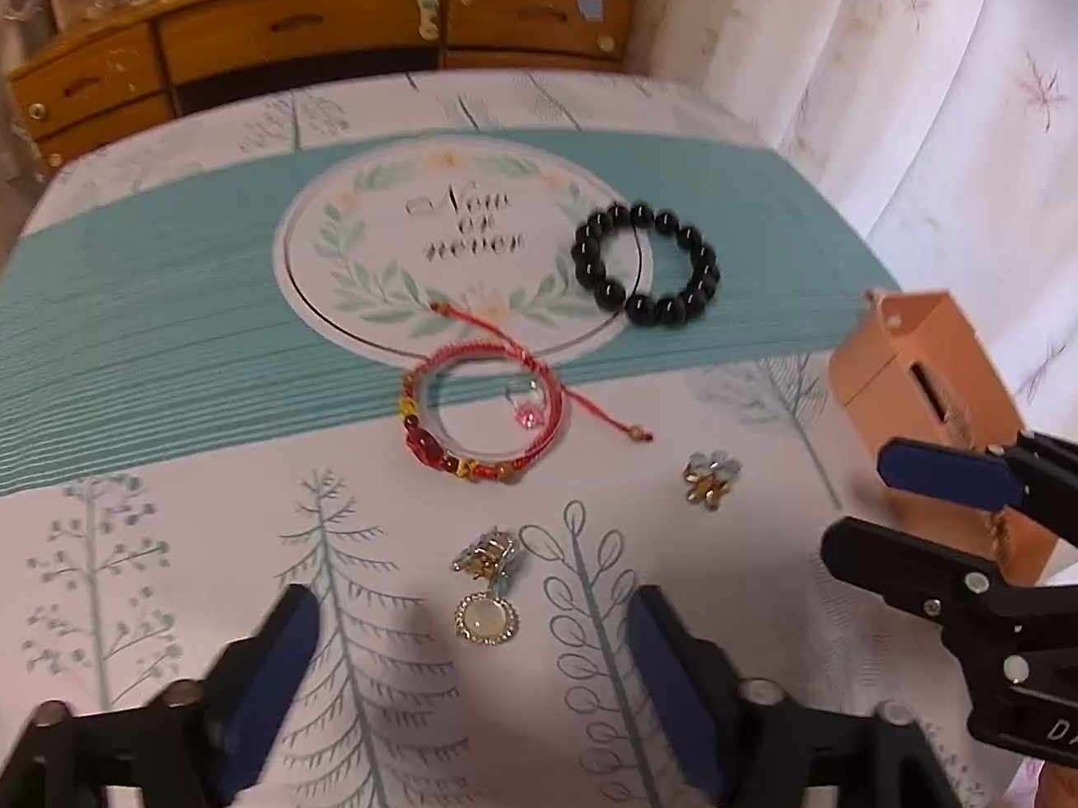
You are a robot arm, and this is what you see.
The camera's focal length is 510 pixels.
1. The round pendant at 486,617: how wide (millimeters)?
21 millimeters
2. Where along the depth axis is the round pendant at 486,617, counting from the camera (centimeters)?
16.2 centimeters
